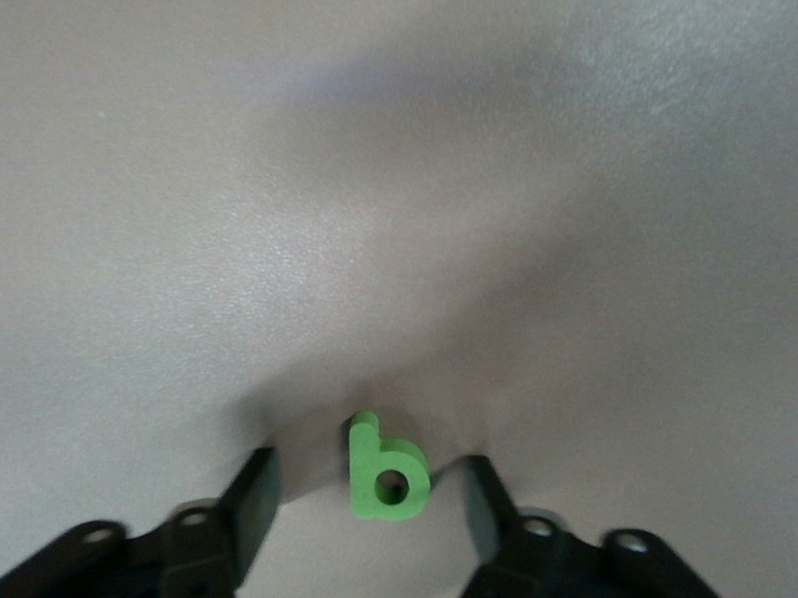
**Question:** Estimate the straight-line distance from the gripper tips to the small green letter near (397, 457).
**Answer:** 3 cm

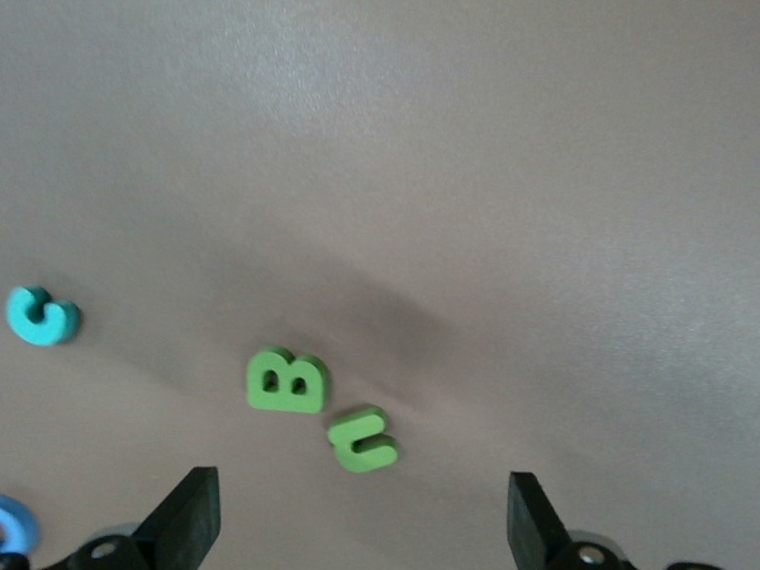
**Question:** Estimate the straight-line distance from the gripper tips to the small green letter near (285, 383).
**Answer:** 6 cm

